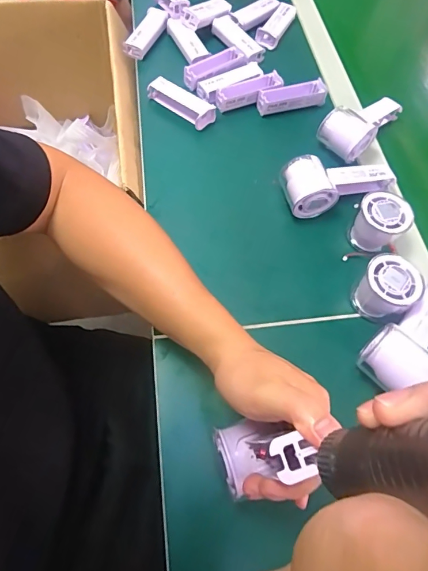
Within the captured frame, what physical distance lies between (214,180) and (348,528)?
0.466 m

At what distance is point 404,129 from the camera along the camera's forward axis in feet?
3.642

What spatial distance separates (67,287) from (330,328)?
363mm

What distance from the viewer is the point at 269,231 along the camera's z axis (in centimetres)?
52.1

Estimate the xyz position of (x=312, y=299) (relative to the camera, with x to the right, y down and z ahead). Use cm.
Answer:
(11.1, 1.2, 48.4)

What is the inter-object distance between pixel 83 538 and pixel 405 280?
0.395m

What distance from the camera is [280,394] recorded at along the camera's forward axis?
0.299 m

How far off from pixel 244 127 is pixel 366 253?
25.1 cm

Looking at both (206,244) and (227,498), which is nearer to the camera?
(227,498)

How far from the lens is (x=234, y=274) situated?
0.497 m

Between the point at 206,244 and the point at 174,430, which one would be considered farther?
the point at 206,244

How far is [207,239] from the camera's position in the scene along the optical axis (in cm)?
51.7

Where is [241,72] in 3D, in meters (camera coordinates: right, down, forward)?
(0.042, -0.329, 0.596)

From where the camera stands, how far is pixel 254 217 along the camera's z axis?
530 millimetres

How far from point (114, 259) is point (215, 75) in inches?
14.71

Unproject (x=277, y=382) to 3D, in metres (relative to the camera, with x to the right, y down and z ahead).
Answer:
(0.044, 0.065, 0.309)

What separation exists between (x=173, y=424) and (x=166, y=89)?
0.442m

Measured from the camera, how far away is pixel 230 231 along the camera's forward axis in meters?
0.523

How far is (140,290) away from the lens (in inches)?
14.87

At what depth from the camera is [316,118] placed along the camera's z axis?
0.607 m

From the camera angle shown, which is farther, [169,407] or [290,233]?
[290,233]

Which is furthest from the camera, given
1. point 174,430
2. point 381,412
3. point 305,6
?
point 305,6

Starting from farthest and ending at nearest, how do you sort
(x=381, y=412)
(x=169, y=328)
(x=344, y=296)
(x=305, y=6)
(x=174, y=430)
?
(x=305, y=6)
(x=344, y=296)
(x=174, y=430)
(x=169, y=328)
(x=381, y=412)
